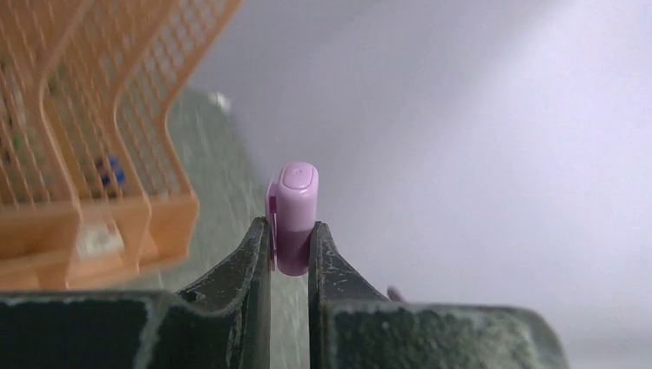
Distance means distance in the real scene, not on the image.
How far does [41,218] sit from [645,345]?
37.68 inches

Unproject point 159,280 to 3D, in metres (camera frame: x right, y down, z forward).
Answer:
(-0.208, 0.120, 0.459)

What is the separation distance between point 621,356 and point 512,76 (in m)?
0.569

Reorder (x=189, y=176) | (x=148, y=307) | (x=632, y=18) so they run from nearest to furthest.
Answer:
(x=148, y=307) → (x=189, y=176) → (x=632, y=18)

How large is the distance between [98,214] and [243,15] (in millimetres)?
471

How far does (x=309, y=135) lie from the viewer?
34.74 inches

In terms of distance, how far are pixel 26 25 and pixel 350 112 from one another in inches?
23.34

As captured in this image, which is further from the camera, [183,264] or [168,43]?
[183,264]

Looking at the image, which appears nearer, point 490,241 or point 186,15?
point 186,15

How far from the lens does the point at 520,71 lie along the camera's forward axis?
74.7 cm

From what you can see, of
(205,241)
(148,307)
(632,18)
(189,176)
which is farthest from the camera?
(632,18)

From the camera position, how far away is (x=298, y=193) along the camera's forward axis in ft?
0.409

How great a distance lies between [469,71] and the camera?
2.541ft

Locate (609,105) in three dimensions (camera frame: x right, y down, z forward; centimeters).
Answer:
(52.1, -14.5, 70.5)

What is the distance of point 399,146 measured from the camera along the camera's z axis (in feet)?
2.698

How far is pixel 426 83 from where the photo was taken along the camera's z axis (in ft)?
2.627

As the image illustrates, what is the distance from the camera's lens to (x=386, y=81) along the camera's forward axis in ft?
2.708

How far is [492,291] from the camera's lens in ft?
2.553

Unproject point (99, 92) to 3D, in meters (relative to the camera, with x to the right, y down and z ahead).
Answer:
(-0.310, -0.126, 0.498)

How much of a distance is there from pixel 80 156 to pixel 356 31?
0.624 m

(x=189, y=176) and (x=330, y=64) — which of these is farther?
(x=330, y=64)

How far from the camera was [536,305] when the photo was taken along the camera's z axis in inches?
29.74

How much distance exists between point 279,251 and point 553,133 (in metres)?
0.761
